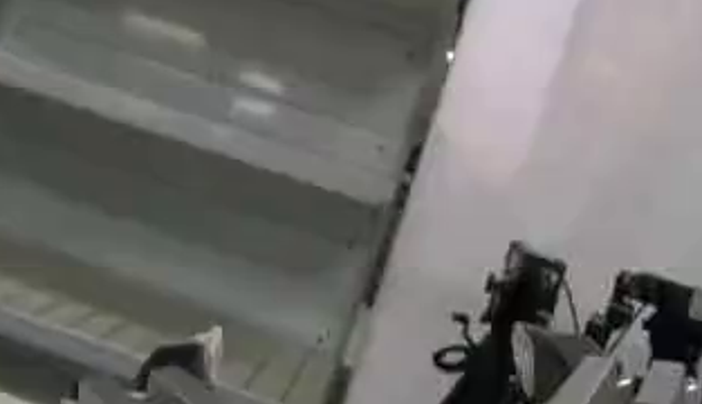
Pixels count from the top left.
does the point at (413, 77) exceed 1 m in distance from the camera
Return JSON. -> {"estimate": true}
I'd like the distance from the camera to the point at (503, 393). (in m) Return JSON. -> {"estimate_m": 1.13}
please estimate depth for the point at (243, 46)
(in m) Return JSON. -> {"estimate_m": 1.49}
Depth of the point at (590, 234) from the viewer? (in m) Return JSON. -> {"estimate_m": 1.63}
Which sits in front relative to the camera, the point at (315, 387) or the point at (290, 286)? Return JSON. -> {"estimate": "point at (315, 387)"}
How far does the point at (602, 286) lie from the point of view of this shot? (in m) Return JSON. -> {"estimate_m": 1.64}
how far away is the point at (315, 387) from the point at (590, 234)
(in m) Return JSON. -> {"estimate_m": 0.74}
